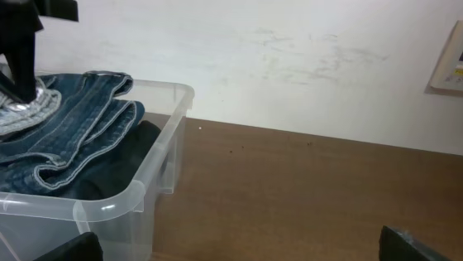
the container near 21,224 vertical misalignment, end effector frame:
Down: 2.1 inches
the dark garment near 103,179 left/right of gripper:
Left
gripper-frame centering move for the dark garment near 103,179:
Left: 4.6 inches and down: 2.3 inches
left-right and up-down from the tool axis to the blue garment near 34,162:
Left: 6.3 inches and down: 1.2 inches
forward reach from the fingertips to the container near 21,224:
2.8 inches
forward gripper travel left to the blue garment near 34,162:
4.7 inches
